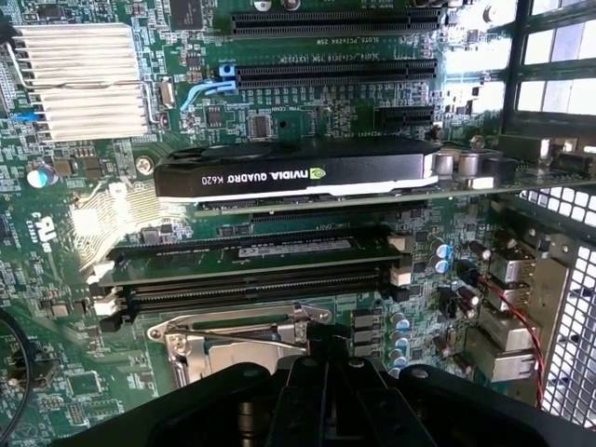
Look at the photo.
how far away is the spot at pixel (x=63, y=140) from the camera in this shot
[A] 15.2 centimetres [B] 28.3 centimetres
A
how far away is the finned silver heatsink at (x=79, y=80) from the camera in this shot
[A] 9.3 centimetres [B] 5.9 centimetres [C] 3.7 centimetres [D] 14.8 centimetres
D
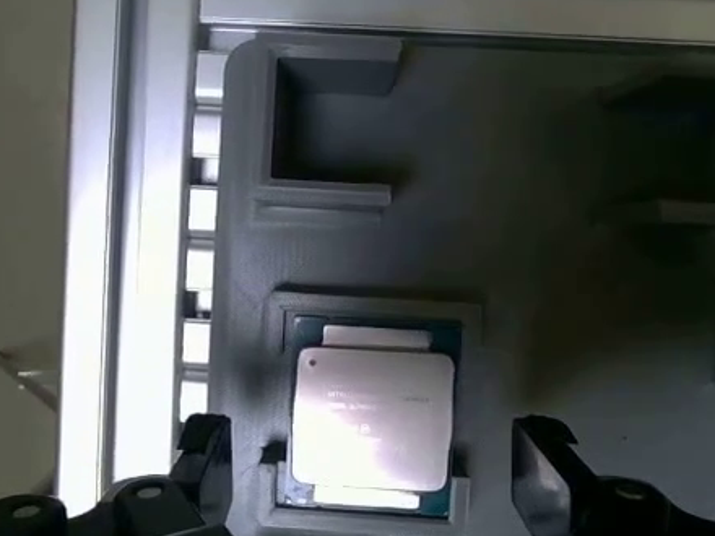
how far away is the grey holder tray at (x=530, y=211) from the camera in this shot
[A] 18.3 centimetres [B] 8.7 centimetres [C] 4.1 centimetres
A
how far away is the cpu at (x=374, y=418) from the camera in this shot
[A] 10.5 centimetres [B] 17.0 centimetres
B
